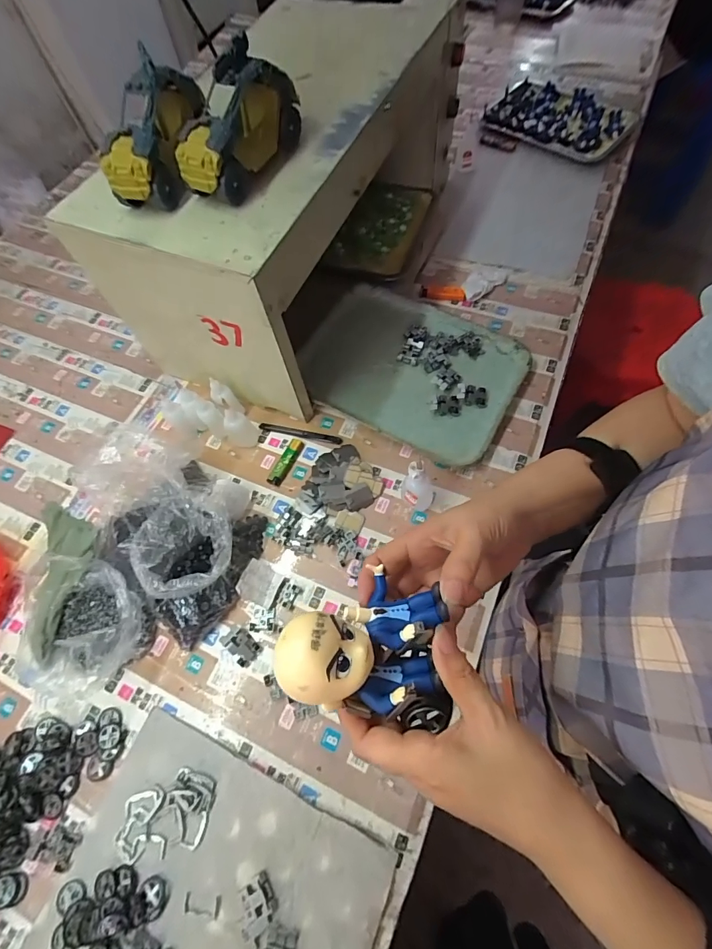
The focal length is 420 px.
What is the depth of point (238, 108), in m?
0.415
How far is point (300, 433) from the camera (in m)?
0.649
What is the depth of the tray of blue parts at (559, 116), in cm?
93.4
